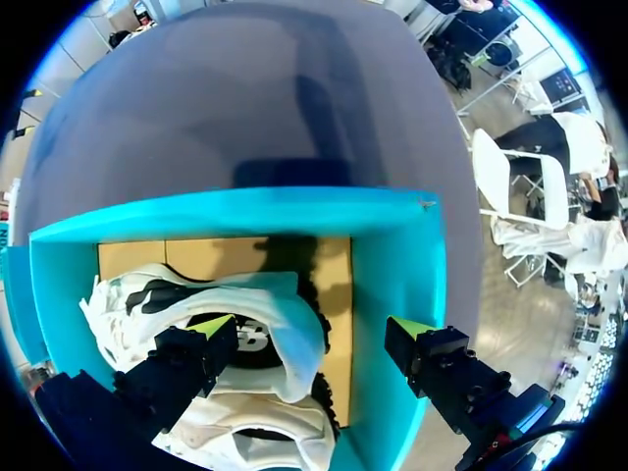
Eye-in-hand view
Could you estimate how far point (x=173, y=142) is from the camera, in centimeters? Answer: 20.5 cm
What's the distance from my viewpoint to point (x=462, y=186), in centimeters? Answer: 25.3 cm
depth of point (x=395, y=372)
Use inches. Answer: 4.6 in
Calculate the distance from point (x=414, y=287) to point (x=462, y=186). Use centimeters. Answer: 25.5 cm
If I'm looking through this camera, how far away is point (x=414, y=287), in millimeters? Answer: 104 mm
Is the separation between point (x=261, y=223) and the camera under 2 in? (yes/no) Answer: no
